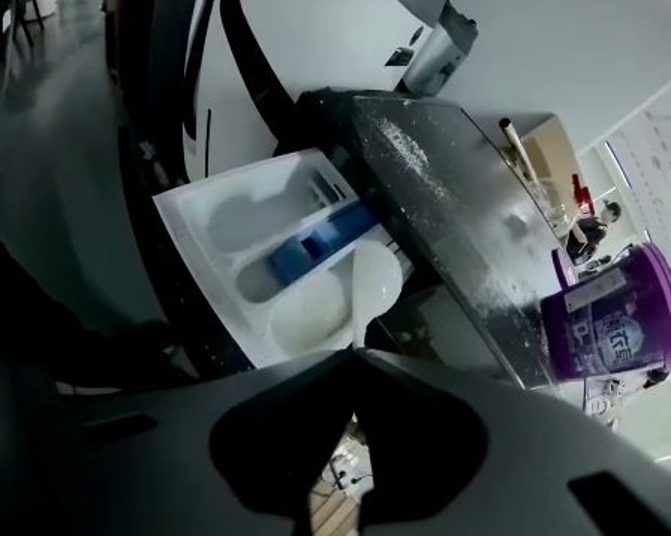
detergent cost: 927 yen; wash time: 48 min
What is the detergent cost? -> 927 yen
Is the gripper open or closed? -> The gripper is closed on the handle of a white scoop.
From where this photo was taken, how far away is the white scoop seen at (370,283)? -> 123 millimetres
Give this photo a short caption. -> Adding powder to a detergent drawer
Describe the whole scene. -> A gripper holds a white scoop over an open white detergent drawer with a blue insert. A dark surface dusted with white powder is beside it, with a purple tub on the right. A person is visible in the background.
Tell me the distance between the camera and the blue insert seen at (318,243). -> 196 millimetres
